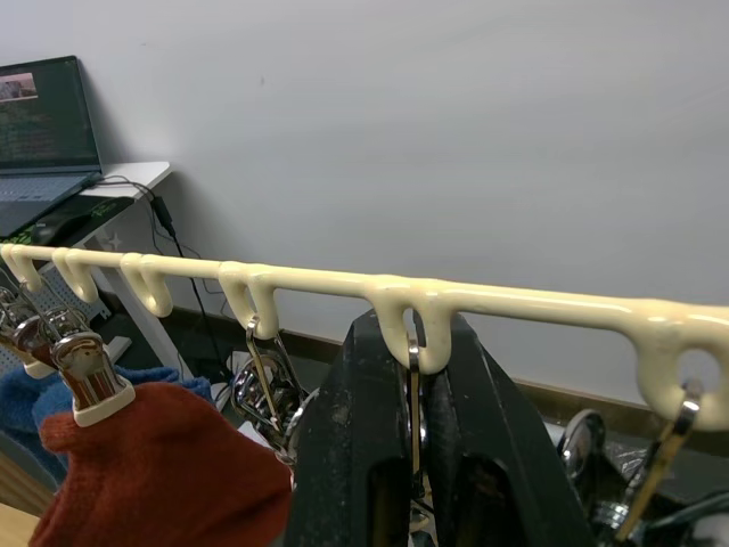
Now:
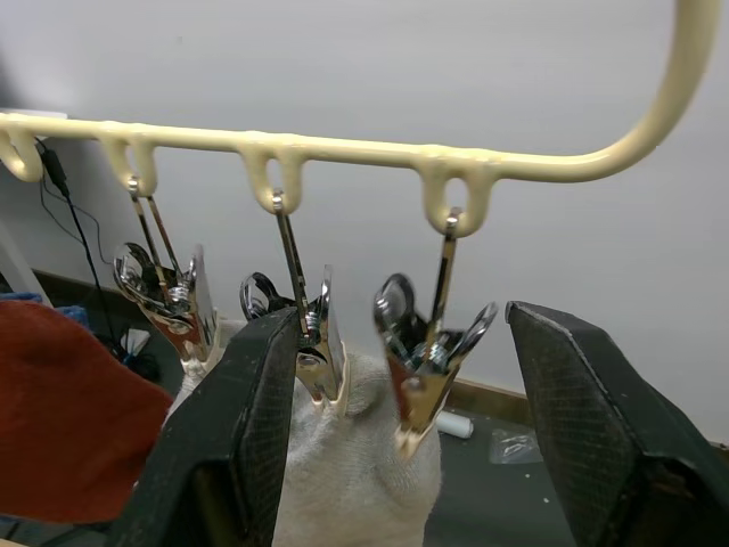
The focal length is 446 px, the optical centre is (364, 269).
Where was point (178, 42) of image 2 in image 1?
[259, 84]
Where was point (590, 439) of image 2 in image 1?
on the gripper
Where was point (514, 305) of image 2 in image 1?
on the gripper
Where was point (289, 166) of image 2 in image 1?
moved
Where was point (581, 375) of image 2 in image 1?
on the gripper
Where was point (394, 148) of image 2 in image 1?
moved
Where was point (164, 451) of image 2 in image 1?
on the gripper
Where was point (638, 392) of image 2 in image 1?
on the gripper
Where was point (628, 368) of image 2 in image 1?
on the gripper
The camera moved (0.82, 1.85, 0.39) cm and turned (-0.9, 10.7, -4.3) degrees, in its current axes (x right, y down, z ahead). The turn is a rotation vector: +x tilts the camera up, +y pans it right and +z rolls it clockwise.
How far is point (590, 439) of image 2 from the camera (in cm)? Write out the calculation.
In image 1: it moves with the camera, so can't triangulate
Depth by eye ≈ 6.8 cm
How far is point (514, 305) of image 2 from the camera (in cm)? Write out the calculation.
In image 1: it moves with the camera, so can't triangulate
Depth by eye ≈ 11.0 cm
